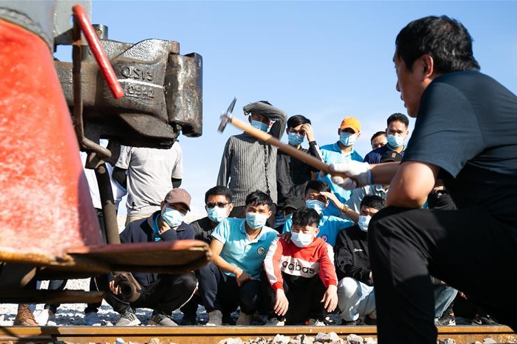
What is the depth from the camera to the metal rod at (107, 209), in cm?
321.5
